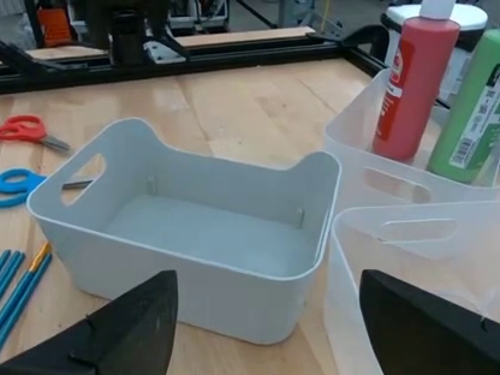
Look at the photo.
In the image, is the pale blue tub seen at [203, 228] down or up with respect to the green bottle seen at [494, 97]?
Down

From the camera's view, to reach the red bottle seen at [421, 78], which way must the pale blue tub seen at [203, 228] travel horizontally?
Right

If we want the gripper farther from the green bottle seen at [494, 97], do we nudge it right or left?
Left

